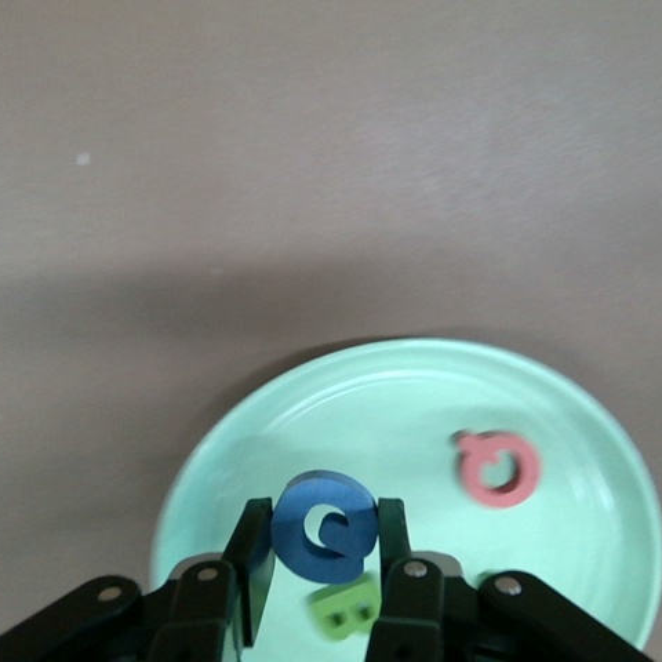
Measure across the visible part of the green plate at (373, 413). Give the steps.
Actual span ~ 17.7 cm
Edge pixels: (197, 449), (659, 507)
Apparent span = sqrt((659 - 197)**2 + (507 - 449)**2) = 466 px
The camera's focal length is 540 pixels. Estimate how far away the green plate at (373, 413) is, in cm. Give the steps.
Depth = focal length * actual span / apparent span = 540 * 17.7 / 466 = 20.5 cm
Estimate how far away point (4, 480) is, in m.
0.22
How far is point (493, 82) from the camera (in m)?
0.20
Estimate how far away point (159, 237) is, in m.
0.20
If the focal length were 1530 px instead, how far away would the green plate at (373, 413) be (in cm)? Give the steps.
Depth = focal length * actual span / apparent span = 1530 * 17.7 / 466 = 58.1 cm
